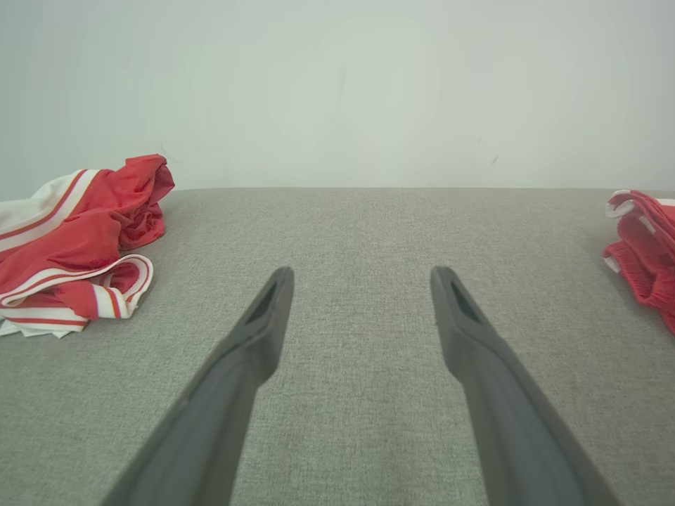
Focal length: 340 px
1. What's the depth of the surface at (217, 474) in this frame? Report lengths in millimetres. Just the number.
60
2. Is the surface at (519, 325) nearer the camera than the surface at (95, 441) is?
No
3. distance from camera to the surface at (348, 129)? Report lengths in millimetres. Just the number.
601
4. Which one is closer up, the surface at (91, 374) or the surface at (598, 71)?
surface at (91, 374)
5. is the surface at (36, 291) further away than 200 mm from cam
Yes
